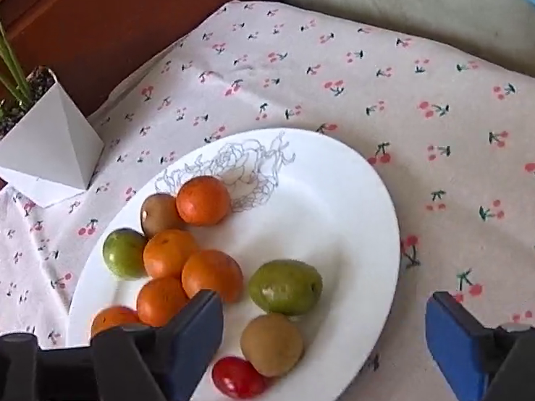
With y pointing up, when moving the mouse from the green oval fruit located at (286, 288) to the orange located at (202, 200), is the vertical offset negative or positive? Answer in JSON.
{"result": "positive"}
Suppose the robot is aiming for the orange located at (202, 200) but is positioned above the green oval fruit located at (286, 288) by mistake. To fix this, should it move right or left? Answer in JSON.
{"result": "left"}
Quick one: tapping the orange located at (202, 200) to move it farther from the green oval fruit located at (286, 288). left or right side, as seen in the image? Answer in JSON.
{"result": "right"}
